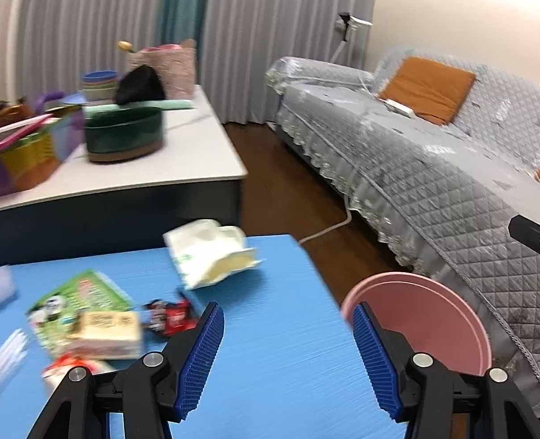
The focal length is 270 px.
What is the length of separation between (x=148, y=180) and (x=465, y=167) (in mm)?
673

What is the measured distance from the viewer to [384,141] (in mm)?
785

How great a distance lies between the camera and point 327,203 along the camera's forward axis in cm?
117.2

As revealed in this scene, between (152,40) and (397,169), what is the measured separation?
187.4 centimetres

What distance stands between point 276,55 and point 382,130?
1526 mm

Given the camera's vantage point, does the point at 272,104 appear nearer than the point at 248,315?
No

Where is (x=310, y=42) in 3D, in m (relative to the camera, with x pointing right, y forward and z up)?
(0.303, 1.888, 1.461)

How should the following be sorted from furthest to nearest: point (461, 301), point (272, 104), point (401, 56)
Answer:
point (272, 104)
point (401, 56)
point (461, 301)

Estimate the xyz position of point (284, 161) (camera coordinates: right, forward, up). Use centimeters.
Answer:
(7.9, 153.1, 32.8)

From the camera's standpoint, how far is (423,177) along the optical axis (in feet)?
2.126

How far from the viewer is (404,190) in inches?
28.52

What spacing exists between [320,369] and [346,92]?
1549 mm

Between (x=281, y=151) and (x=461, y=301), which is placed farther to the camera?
(x=281, y=151)

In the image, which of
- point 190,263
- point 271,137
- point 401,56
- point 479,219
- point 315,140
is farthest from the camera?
point 271,137

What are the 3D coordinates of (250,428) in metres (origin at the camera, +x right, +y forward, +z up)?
(-0.020, 0.180, -0.174)

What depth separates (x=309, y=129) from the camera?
1267mm

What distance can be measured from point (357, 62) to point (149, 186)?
7.611 ft

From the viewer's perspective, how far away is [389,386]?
0.064 meters

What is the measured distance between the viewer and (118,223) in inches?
12.56

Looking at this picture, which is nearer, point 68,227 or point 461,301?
point 68,227

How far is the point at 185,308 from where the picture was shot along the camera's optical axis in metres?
0.257

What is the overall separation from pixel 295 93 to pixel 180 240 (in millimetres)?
1315

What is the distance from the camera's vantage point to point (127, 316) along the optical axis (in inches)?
9.07
